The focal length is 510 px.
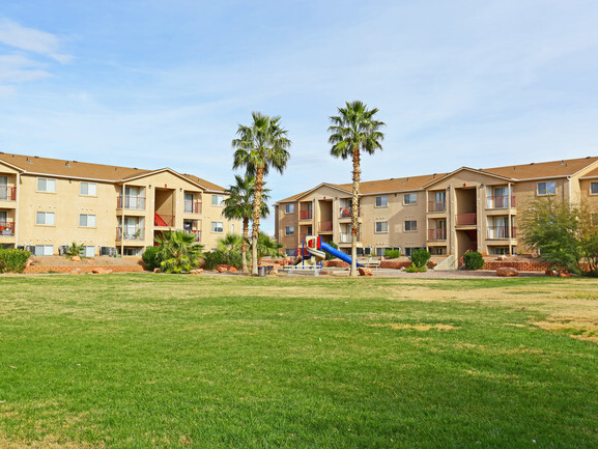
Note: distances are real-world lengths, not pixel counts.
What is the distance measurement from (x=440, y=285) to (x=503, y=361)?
18526 mm

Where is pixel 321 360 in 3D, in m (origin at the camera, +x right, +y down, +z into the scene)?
(0.37, 2.19, 8.31)

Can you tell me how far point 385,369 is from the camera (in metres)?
7.66

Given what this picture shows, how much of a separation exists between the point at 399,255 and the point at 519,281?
28.0m

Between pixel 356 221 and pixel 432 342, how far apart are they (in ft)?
89.3

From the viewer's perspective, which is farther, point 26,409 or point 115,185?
point 115,185

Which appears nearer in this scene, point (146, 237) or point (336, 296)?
point (336, 296)

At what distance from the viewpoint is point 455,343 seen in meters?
9.75

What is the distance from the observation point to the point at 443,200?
5593cm

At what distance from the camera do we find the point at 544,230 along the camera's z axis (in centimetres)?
3644

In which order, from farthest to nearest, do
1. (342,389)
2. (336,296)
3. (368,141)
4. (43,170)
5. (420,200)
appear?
(420,200) > (43,170) > (368,141) > (336,296) > (342,389)

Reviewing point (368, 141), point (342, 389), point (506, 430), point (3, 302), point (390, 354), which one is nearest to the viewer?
point (506, 430)

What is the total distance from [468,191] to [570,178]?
10452 mm

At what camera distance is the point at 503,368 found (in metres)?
7.75

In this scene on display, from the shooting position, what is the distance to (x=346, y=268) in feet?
165

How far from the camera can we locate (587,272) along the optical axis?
1339 inches

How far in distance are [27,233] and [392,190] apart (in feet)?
126

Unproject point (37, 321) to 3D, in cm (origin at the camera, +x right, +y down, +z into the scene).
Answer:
(-631, 236, 1237)

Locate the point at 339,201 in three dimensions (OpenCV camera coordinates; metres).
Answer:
(5.00, -2.82, 63.67)

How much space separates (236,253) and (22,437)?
38513 mm

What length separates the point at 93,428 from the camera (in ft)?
17.1

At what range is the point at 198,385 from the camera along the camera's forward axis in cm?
677
